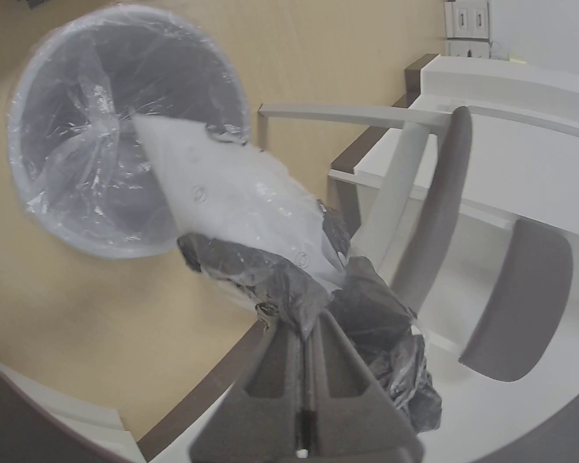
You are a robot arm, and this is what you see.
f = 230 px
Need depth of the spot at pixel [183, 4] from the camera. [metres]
Approximately 0.267 m.
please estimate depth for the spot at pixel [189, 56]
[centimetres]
17.6 cm or so.
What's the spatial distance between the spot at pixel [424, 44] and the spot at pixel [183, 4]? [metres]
Roughly 1.624 m in a straight line.
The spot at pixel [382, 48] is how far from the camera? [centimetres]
It's 74.0 cm away.
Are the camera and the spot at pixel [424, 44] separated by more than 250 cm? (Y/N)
N
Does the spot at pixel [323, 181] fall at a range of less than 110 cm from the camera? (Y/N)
Y
